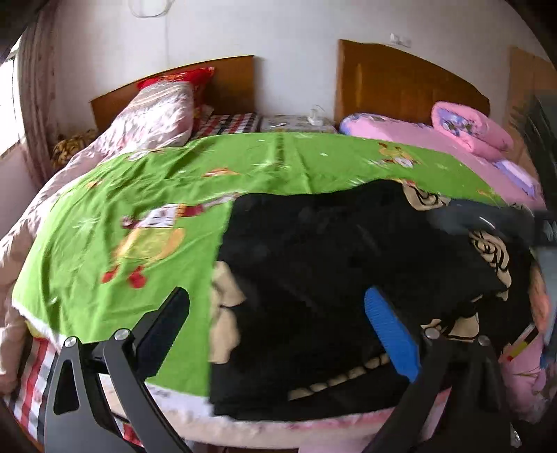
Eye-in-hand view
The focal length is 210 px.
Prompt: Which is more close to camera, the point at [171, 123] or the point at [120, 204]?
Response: point at [120, 204]

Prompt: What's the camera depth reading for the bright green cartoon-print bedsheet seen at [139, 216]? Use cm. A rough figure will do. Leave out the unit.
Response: 26

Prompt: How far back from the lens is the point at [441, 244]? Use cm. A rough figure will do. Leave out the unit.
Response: 19

